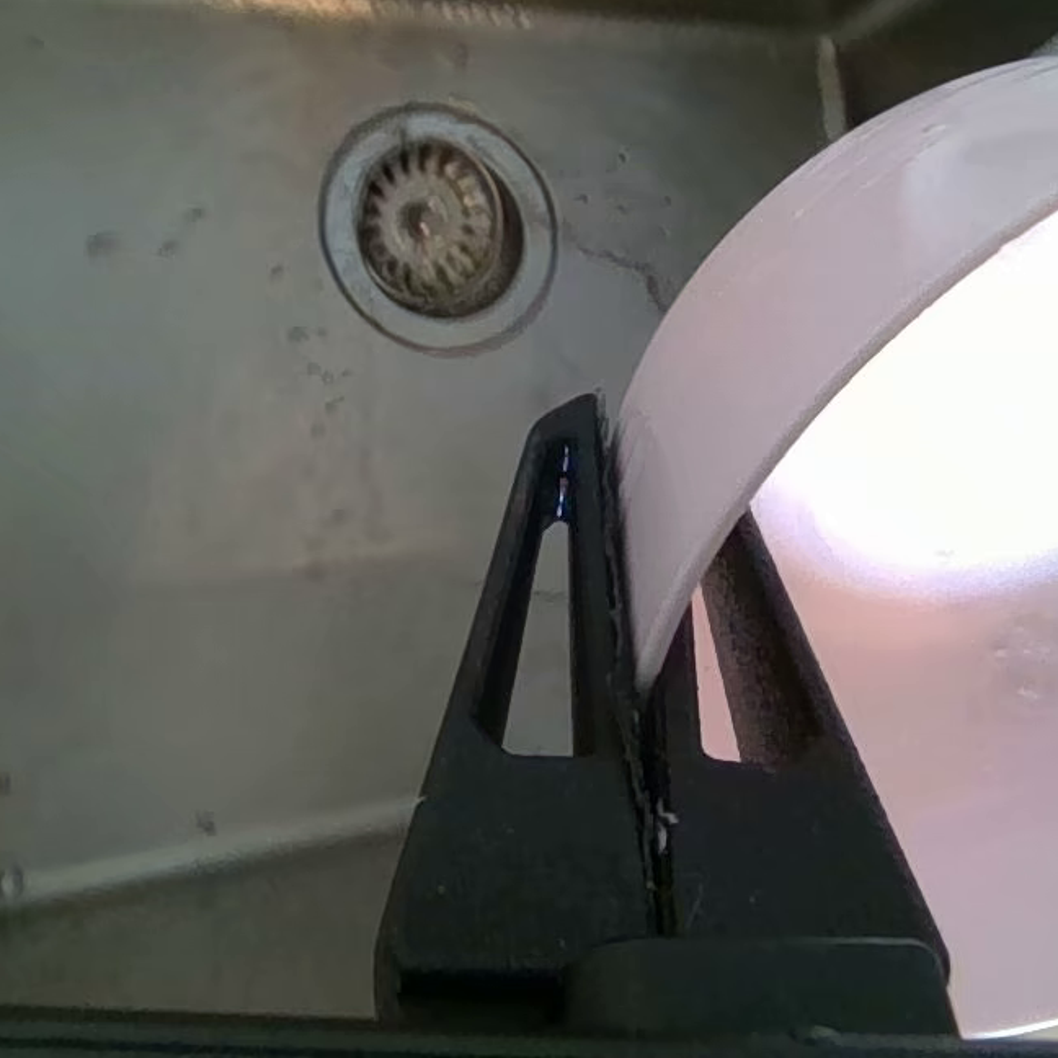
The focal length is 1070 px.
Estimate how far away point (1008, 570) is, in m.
0.178
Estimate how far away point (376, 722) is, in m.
0.485
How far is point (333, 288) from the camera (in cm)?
49.2
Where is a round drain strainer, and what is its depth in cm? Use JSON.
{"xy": [431, 198], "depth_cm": 51.4}
